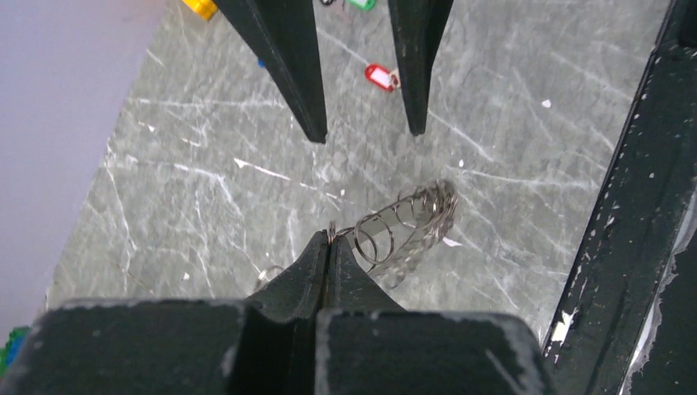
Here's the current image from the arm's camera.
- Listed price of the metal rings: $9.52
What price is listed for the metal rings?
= The listed price is $9.52.
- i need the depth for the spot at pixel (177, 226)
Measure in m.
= 0.522
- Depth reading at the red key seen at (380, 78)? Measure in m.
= 0.444
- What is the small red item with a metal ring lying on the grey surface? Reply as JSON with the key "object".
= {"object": "key tag"}
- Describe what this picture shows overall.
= A close-up view looks past dark gripper fingers toward a grey, marble-patterned surface with white streaks. A coil of thin metal wire or rings is at the tips of the lower fingers, and a few small colourful items lie farther away. A scuffed black edge runs down the right side.
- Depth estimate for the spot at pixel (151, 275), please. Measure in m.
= 0.524
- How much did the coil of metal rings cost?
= Can't tell from the photo.
